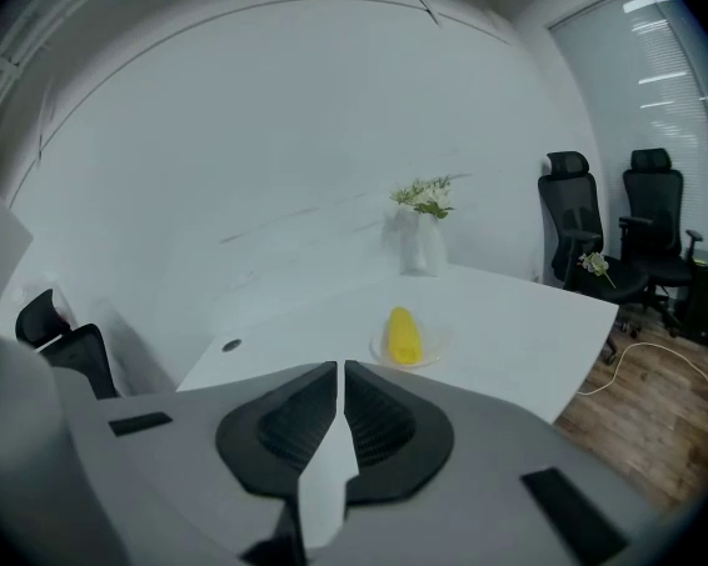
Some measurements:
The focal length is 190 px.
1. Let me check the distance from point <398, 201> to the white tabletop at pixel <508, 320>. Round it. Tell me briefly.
They're about 46 centimeters apart.
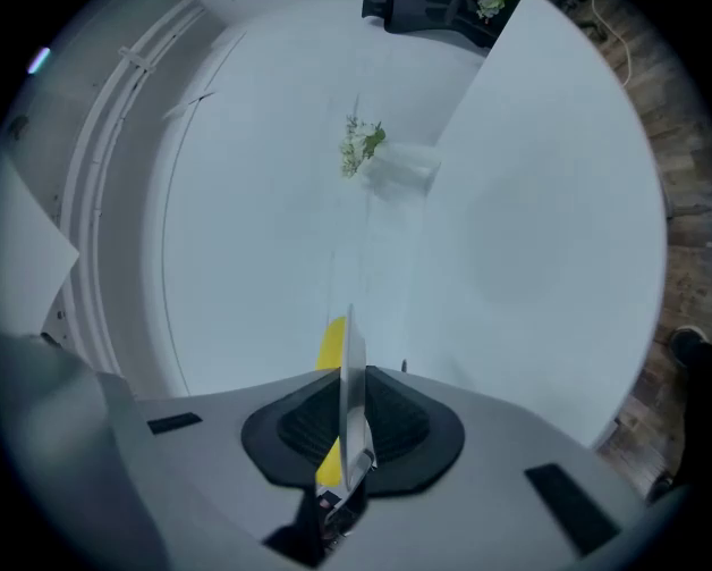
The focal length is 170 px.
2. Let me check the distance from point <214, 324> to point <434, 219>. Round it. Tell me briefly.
They're about 115 centimeters apart.
